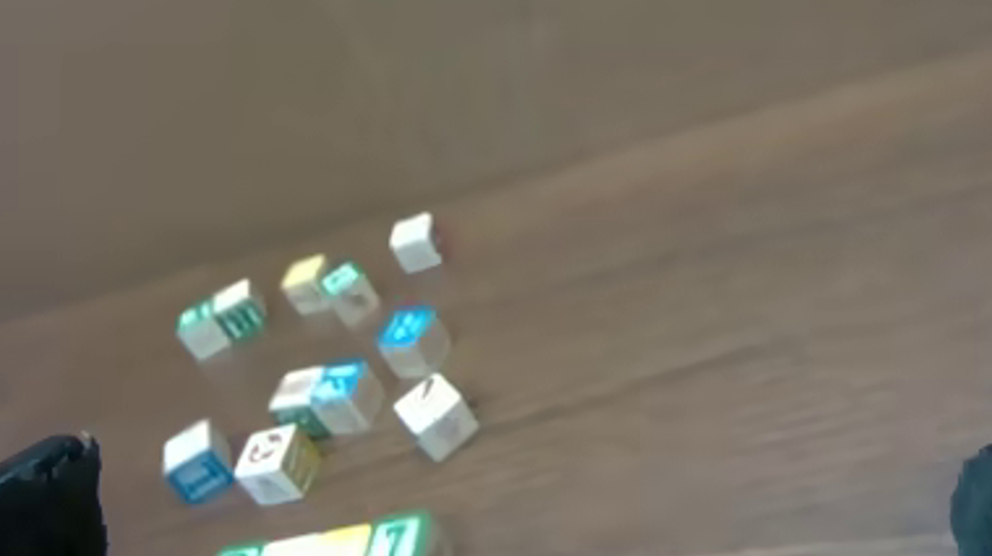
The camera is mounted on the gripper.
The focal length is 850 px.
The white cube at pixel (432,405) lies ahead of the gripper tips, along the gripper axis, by 29.0 centimetres.
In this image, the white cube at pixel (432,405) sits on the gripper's left.
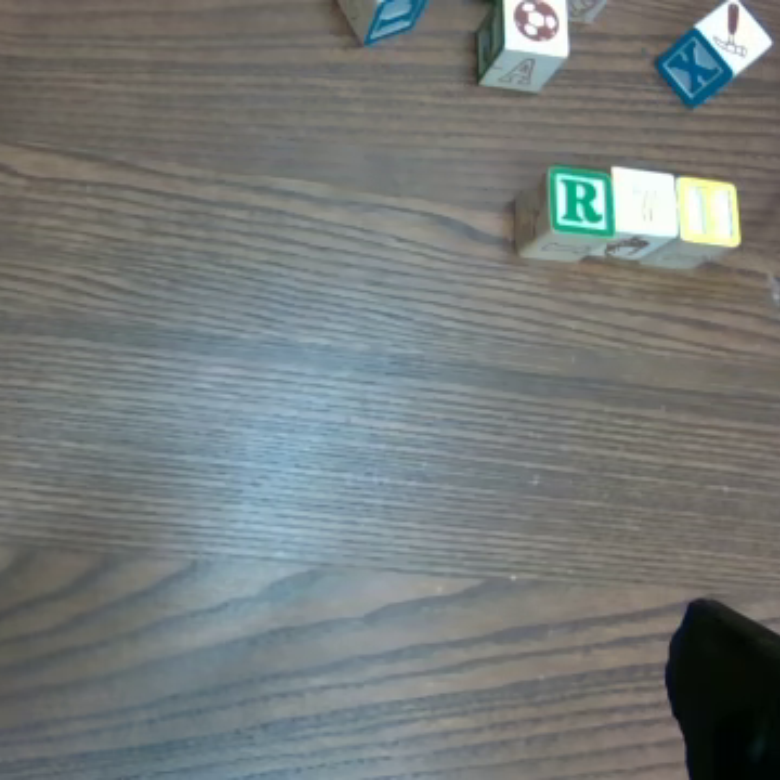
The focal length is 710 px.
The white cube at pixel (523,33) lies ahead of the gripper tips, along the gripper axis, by 27.3 centimetres.
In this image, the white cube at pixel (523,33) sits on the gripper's right.
